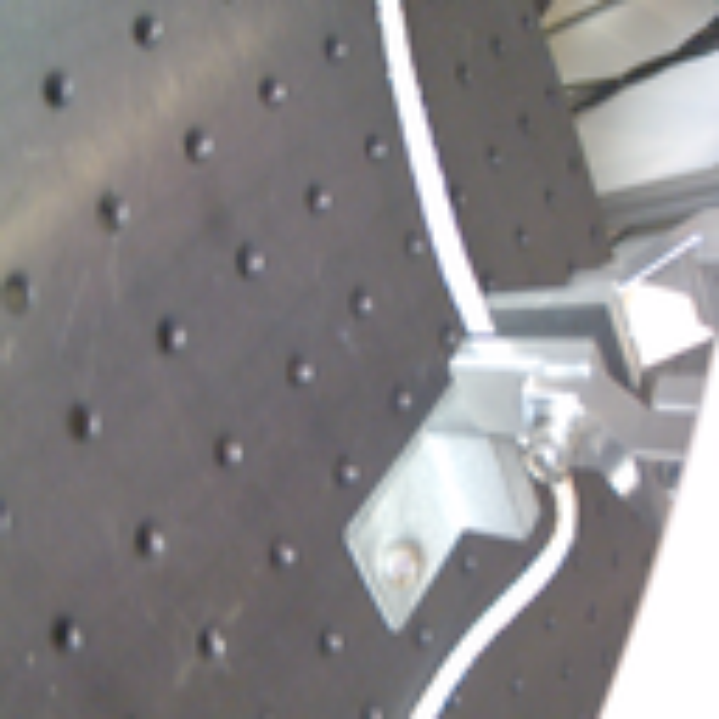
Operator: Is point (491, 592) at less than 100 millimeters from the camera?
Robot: no
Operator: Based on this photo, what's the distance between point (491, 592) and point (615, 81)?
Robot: about 885 millimeters
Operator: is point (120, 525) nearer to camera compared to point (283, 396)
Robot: yes
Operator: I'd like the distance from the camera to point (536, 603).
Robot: about 212 millimeters
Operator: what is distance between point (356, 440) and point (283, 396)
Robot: about 25 millimeters
